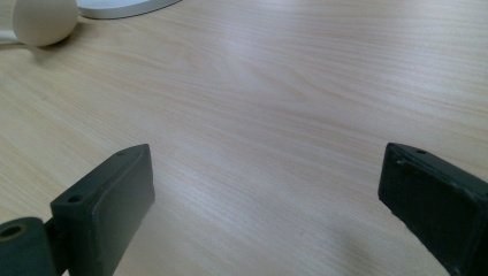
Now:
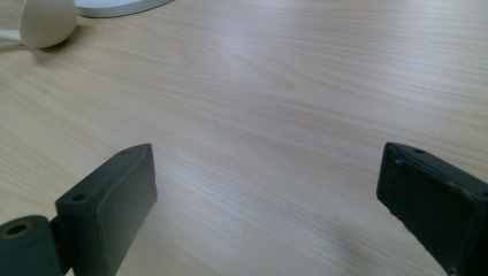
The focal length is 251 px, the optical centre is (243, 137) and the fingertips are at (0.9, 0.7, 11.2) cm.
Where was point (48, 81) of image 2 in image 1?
[48, 85]
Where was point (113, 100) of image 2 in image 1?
[114, 109]
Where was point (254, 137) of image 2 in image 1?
[263, 154]
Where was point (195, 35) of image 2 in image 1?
[201, 39]
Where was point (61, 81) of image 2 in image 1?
[61, 86]
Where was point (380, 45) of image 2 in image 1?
[389, 53]
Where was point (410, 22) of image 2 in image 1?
[418, 29]
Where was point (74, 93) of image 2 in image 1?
[74, 99]
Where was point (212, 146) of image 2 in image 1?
[218, 163]
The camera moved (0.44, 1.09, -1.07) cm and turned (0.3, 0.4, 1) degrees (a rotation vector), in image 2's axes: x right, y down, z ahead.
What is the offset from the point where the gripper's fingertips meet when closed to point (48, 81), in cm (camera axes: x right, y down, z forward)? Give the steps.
In image 1: (48, 85)
Lens distortion: small
Corrected for the turn = (48, 85) rotated by (-0.3, -0.4, -1) degrees = (45, 90)
Disparity in y = 90 - 81 = 9 px, too small to triangulate
Estimated depth: about 23.7 cm
Right of the camera: about -18.6 cm
Down from the camera: about -5.4 cm
From the fingertips = (right, down, depth) - fingertips = (-18.6, -5.4, 23.7) - (0.9, 0.7, 11.2) = (-19.5, -6.1, 12.5) cm
Between the fingers? no
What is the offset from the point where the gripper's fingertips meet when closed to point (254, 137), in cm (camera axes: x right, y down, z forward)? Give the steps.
In image 1: (263, 154)
Lens distortion: small
Corrected for the turn = (263, 154) rotated by (-0.3, -0.4, -1) degrees = (262, 155)
Disparity in y = 155 - 137 = 18 px
Pixels from centre = 155 - 137 = 18 px
Depth = (focal length * move down - pixels from centre * move ahead) / disparity = (251 * 1.09 - 18 * (-1.07)) / 18 = (273.59 - (-19.26)) / 18 = 292.85 / 18 = 16.3 cm
Right of the camera = (x - centre x) * depth / focal length = (254 - 243) * 16.3 / 251 = 0.7 cm
Down from the camera = (y - centre y) * depth / focal length = (137 - 137) * 16.3 / 251 = 0.0 cm
From the fingertips = (right, down, depth) - fingertips = (0.7, 0.0, 16.3) - (0.9, 0.7, 11.2) = (-0.2, -0.7, 5.1) cm
Between the fingers? no
